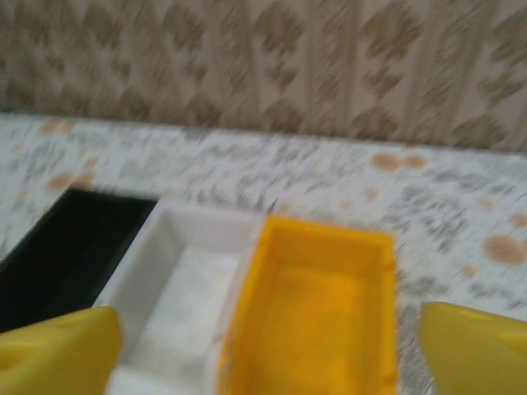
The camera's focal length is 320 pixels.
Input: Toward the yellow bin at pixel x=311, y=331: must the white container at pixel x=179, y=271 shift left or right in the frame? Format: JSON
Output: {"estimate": "right"}
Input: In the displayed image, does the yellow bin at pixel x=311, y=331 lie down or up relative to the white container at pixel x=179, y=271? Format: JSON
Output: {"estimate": "down"}
